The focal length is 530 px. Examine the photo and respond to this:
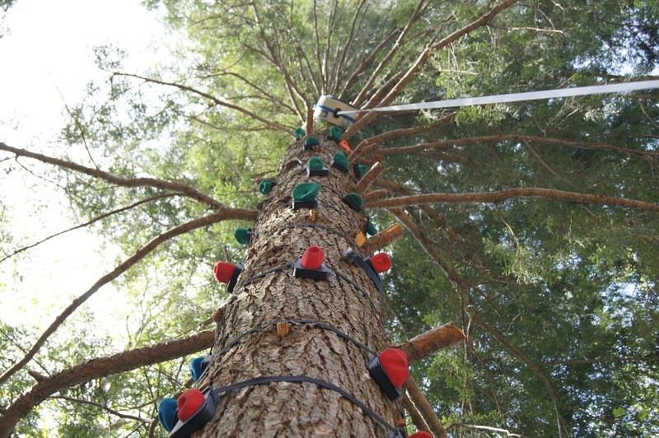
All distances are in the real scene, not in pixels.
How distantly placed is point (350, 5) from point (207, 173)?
3614mm

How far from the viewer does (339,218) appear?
8.79ft

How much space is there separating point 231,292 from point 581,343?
3769mm

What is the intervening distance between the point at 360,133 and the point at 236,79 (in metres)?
1.90

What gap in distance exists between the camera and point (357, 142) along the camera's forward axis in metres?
6.32

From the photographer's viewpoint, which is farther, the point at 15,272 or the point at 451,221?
the point at 451,221

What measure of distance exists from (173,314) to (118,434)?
118 cm

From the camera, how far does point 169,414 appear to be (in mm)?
1403

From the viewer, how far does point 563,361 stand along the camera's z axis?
15.4 feet

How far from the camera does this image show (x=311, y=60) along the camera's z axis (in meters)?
7.24

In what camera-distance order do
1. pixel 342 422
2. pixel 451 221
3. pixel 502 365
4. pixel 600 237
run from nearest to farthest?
pixel 342 422 < pixel 600 237 < pixel 502 365 < pixel 451 221

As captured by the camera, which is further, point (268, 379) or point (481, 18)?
point (481, 18)

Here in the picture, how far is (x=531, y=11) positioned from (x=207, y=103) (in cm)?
384

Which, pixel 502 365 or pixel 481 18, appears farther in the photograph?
pixel 502 365

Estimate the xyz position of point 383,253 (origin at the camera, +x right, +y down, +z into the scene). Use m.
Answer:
(0.24, 0.15, 2.32)

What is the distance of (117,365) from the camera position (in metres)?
2.12

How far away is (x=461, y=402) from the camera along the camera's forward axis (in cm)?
443

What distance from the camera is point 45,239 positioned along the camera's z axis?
316 centimetres

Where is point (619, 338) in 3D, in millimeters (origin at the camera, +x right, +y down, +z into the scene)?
(2578, 1064, 4695)

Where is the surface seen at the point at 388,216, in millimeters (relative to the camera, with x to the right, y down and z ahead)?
(683, -33, 6137)

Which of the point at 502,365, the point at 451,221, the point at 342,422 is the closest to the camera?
the point at 342,422

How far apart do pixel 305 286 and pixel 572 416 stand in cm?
349

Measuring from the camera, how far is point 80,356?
3973mm
